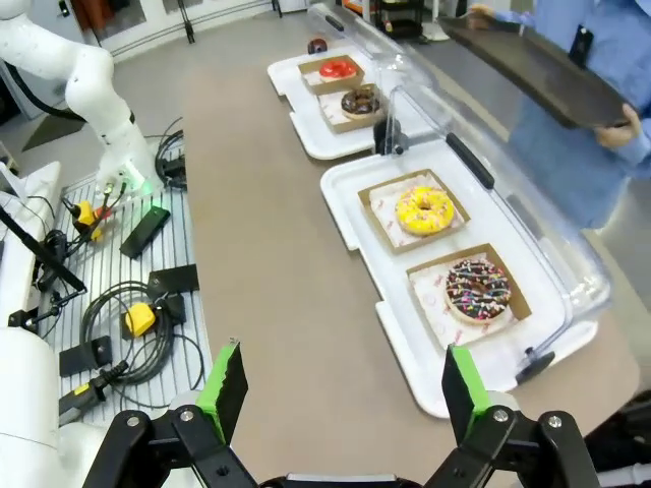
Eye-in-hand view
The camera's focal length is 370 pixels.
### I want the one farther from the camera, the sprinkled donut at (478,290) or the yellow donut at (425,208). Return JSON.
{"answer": "yellow donut"}

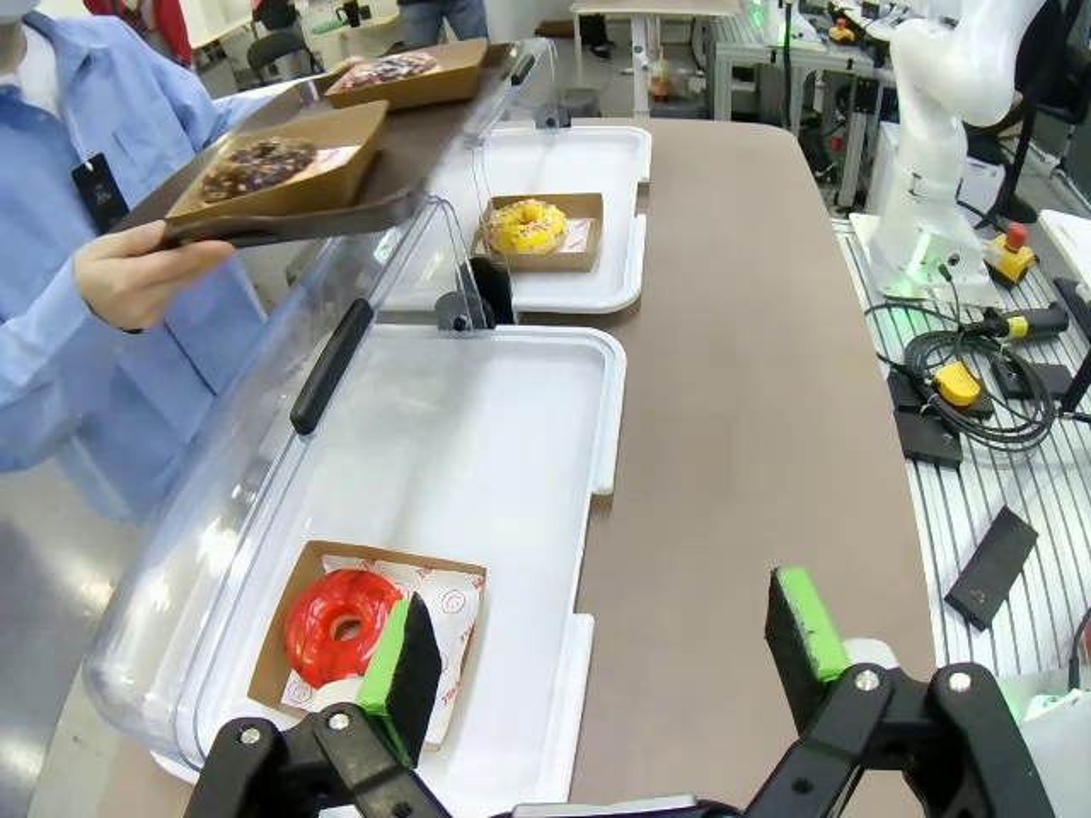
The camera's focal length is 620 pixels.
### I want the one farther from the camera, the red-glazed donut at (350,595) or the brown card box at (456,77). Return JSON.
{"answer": "brown card box"}

